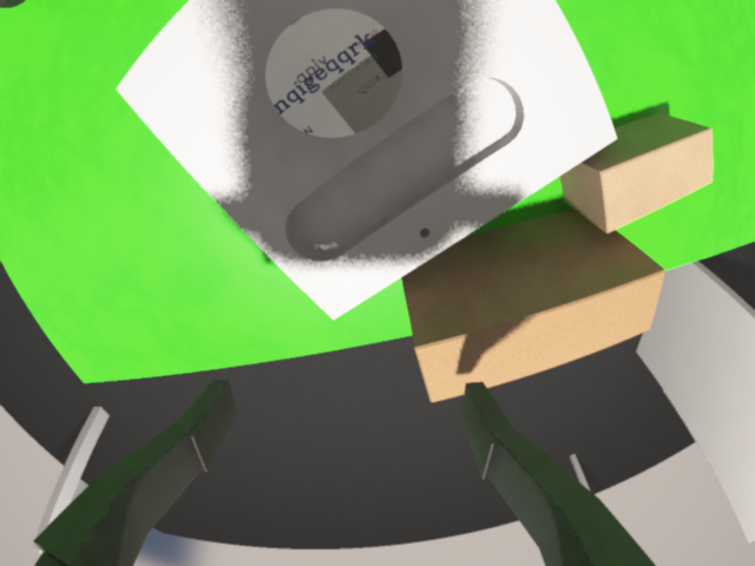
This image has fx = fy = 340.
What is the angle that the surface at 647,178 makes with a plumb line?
approximately 90°

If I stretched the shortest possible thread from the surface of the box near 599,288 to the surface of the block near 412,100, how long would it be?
approximately 6mm

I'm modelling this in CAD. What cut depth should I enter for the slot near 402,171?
approximately 8mm

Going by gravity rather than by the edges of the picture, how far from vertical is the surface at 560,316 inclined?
approximately 90°

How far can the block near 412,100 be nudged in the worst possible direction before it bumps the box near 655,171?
approximately 4mm

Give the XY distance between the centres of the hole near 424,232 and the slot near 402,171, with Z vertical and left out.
approximately 28mm

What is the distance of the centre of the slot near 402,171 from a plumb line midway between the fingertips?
approximately 70mm

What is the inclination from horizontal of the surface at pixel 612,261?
approximately 90°

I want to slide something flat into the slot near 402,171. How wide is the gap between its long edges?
approximately 28mm

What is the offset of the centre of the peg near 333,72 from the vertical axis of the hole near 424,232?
approximately 70mm

